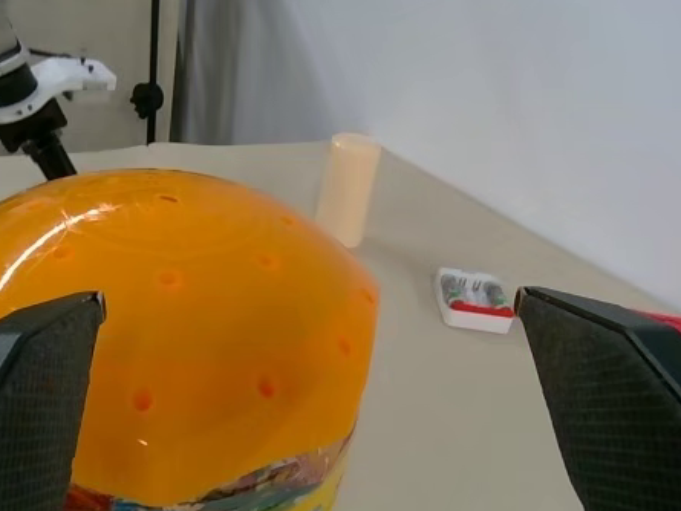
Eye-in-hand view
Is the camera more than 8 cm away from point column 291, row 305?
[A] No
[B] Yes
B
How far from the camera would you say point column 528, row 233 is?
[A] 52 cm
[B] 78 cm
B
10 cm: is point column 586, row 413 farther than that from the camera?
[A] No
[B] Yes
A
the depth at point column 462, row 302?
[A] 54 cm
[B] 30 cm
A
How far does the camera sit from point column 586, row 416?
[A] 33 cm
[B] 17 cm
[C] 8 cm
C
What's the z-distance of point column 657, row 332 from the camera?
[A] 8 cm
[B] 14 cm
A
